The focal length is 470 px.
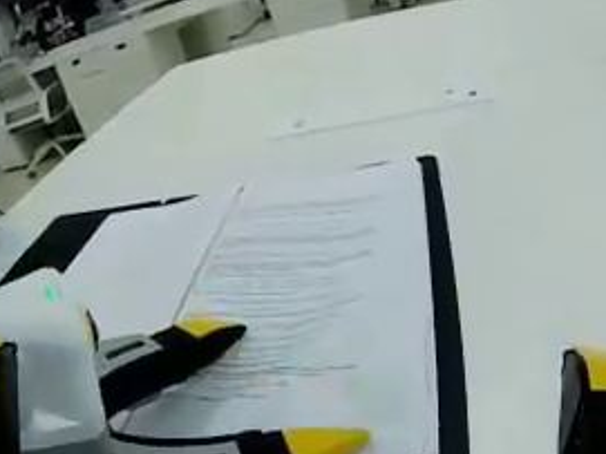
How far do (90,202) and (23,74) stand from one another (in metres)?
2.919

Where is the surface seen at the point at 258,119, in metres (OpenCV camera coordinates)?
(-0.065, -0.155, 0.669)

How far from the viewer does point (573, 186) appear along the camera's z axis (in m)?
0.344

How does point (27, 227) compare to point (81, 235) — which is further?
point (27, 227)

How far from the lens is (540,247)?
307mm

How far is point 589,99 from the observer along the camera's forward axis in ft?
1.458

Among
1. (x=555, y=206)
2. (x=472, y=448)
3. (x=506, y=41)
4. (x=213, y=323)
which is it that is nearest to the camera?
(x=472, y=448)

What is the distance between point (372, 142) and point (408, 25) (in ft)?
1.666

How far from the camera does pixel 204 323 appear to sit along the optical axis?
11.45 inches

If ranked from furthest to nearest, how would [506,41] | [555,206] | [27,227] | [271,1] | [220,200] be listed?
[271,1] > [506,41] > [27,227] > [220,200] > [555,206]

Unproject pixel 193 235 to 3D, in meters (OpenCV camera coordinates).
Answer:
(-0.102, 0.010, 0.437)

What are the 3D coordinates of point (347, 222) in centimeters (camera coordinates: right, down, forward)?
(3.6, -0.3, 38.4)

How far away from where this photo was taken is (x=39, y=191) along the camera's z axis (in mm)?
697

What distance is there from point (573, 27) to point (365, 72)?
14.35 inches

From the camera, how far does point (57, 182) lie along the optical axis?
70.2cm

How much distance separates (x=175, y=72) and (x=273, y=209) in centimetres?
83.5

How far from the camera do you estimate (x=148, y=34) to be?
2.481 meters

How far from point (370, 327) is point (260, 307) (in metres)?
0.082

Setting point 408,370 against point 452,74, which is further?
point 452,74

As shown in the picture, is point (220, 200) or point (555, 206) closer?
point (555, 206)

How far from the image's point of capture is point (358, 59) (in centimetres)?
77.9

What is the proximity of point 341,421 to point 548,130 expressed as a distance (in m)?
0.350

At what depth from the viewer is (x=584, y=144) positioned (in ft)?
1.254
